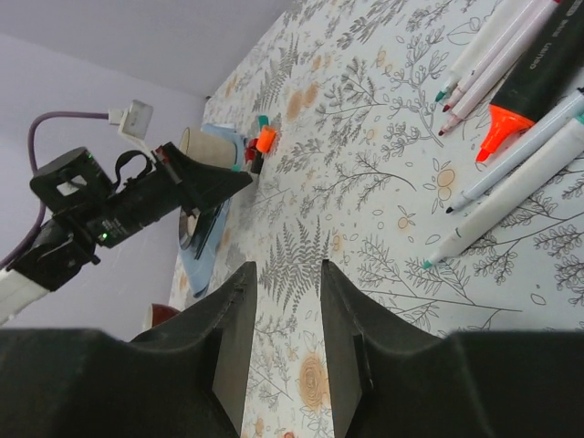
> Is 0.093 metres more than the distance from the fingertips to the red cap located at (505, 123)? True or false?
False
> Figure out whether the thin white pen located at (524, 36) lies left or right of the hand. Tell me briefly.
The answer is right.
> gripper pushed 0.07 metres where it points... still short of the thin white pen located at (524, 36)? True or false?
True
